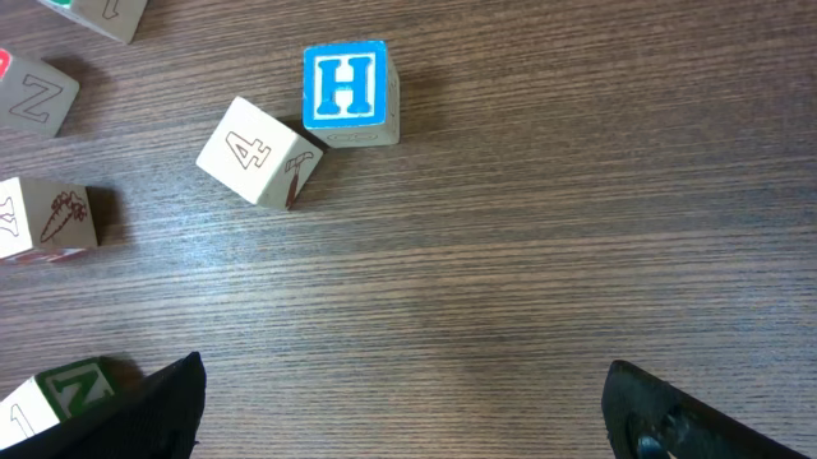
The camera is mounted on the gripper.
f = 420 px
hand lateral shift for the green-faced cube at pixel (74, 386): 137 millimetres left
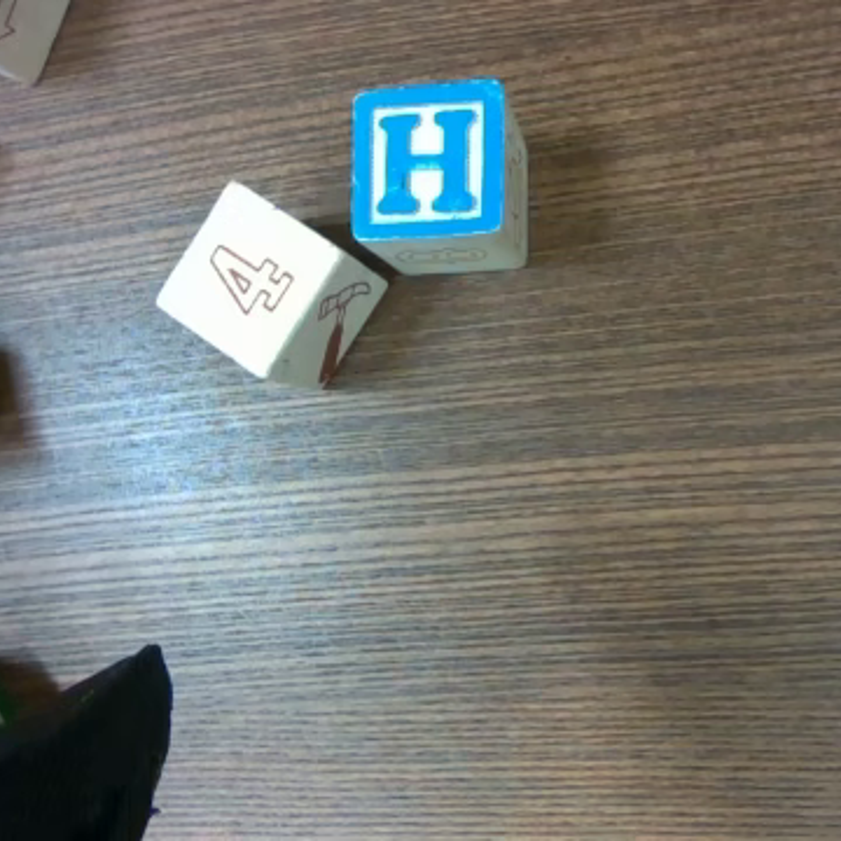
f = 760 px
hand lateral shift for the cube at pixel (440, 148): 19 millimetres left
